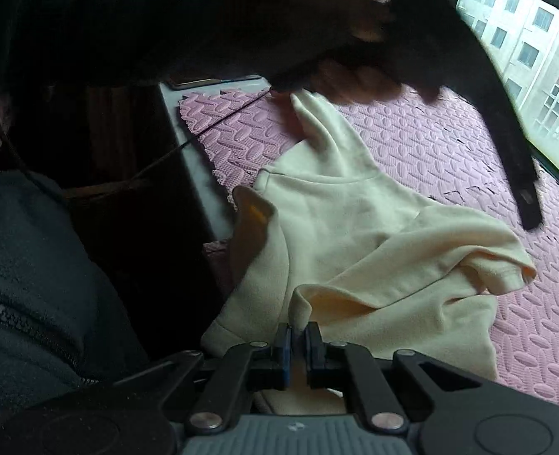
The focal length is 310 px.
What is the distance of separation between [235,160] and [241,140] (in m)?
0.04

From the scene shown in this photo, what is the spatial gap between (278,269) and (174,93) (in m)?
0.38

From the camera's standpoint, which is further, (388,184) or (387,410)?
(388,184)

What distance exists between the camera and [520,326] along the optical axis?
0.22 m

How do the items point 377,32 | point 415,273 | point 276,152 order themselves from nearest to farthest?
point 377,32 → point 415,273 → point 276,152

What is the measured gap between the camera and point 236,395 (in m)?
0.06

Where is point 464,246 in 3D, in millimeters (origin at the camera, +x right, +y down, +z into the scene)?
(132, 11, 193)

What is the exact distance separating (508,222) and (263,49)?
1.174 feet

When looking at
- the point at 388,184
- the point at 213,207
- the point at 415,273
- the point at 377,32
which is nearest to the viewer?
the point at 377,32

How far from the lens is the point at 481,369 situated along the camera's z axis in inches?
5.34

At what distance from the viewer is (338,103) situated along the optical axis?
19.9 centimetres

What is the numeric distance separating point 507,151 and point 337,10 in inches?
4.72

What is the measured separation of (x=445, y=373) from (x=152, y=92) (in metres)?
0.56

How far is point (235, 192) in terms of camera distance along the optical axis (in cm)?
19.5

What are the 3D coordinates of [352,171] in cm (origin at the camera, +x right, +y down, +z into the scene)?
(7.4, -5.8, 30.9)

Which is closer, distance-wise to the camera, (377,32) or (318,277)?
(377,32)

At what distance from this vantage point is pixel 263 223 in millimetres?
179

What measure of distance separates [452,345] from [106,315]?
0.757ft

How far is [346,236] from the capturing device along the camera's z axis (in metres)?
0.24

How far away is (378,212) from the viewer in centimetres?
25.8

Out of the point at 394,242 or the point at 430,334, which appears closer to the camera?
the point at 430,334

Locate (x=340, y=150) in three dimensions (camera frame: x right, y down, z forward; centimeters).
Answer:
(6.7, -8.7, 33.3)

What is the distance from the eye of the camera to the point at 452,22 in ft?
0.34
